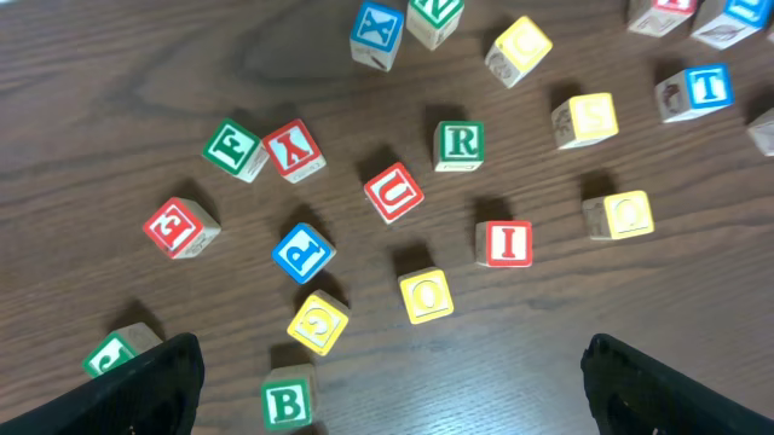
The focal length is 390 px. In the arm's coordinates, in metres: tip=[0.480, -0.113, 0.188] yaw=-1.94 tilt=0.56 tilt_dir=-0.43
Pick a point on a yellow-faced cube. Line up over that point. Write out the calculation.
Yellow-faced cube: pixel (423, 284)
Going straight down, the gripper lands at: (376, 290)
Error right in the image ≈ 0.031 m
Error up in the image ≈ 0.007 m
Image right, in the arm's axes = (cos(yaw), sin(yaw)) = (cos(-1.94), sin(-1.94)) = (-0.361, -0.933)
Image up, in the arm's axes = (-sin(yaw), cos(yaw)) = (0.933, -0.361)
Move = error right * image right + error up * image up = 0.031 * (-0.361, -0.933) + 0.007 * (0.933, -0.361) = (-0.005, -0.031) m
Goal = tip + move = (0.480, -0.113) + (-0.005, -0.031) = (0.475, -0.144) m
Length of the move = sqrt((-0.005)^2 + (-0.031)^2) = 0.031 m
Lined up before the move (within 0.02 m)? 0.031 >= 0.02, so no
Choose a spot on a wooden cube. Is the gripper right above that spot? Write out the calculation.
Wooden cube: pixel (182, 227)
Going straight down, the gripper lands at: (376, 290)
Error right in the image ≈ -0.129 m
Error up in the image ≈ 0.041 m
Image right, in the arm's axes = (cos(yaw), sin(yaw)) = (cos(-1.94), sin(-1.94)) = (-0.361, -0.933)
Image up, in the arm's axes = (-sin(yaw), cos(yaw)) = (0.933, -0.361)
Move = error right * image right + error up * image up = -0.129 * (-0.361, -0.933) + 0.041 * (0.933, -0.361) = (0.085, 0.106) m
Goal = tip + move = (0.480, -0.113) + (0.085, 0.106) = (0.565, -0.007) m
Length of the move = sqrt(0.085^2 + 0.106^2) = 0.136 m
Lined up (within 0.02 m)? 0.136 >= 0.02, so no
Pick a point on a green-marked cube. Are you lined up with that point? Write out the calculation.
Green-marked cube: pixel (461, 137)
Going straight down, the gripper lands at: (376, 290)
Error right in the image ≈ 0.055 m
Error up in the image ≈ 0.105 m
Image right, in the arm's axes = (cos(yaw), sin(yaw)) = (cos(-1.94), sin(-1.94)) = (-0.361, -0.933)
Image up, in the arm's axes = (-sin(yaw), cos(yaw)) = (0.933, -0.361)
Move = error right * image right + error up * image up = 0.055 * (-0.361, -0.933) + 0.105 * (0.933, -0.361) = (0.078, -0.089) m
Goal = tip + move = (0.480, -0.113) + (0.078, -0.089) = (0.558, -0.202) m
Length of the move = sqrt(0.078^2 + (-0.089)^2) = 0.118 m
Lined up (within 0.02 m)? 0.118 >= 0.02, so no
